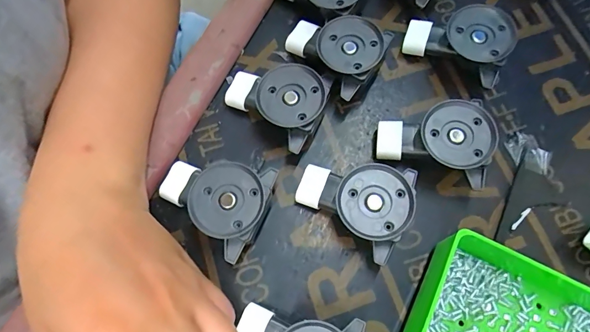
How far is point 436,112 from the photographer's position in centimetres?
22.7

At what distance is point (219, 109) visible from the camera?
258 mm

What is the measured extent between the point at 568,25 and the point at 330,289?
26.5cm

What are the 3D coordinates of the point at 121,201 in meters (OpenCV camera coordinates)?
(-0.090, 0.019, 0.194)

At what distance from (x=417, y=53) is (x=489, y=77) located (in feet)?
0.161

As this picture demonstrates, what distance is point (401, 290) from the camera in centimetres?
21.9

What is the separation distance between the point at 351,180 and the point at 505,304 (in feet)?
0.352

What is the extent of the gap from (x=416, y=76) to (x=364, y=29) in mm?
52

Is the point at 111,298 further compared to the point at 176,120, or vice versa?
the point at 176,120

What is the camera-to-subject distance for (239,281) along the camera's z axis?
222 mm

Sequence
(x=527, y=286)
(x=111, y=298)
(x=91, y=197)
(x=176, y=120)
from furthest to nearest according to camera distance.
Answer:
(x=176, y=120)
(x=527, y=286)
(x=91, y=197)
(x=111, y=298)

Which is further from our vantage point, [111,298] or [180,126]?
[180,126]

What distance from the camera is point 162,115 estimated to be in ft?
0.794

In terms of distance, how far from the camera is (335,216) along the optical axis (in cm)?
23.0

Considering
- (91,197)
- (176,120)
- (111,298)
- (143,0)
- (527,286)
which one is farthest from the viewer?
(143,0)

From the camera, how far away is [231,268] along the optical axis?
8.85 inches

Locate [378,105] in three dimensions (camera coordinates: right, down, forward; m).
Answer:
(0.057, -0.041, 0.255)

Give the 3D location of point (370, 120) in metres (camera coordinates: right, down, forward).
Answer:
(0.051, -0.030, 0.250)

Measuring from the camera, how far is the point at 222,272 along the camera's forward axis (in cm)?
22.6

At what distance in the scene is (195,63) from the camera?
0.253 metres

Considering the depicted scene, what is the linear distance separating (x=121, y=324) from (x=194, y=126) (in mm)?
136

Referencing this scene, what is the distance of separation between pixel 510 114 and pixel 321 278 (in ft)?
0.557
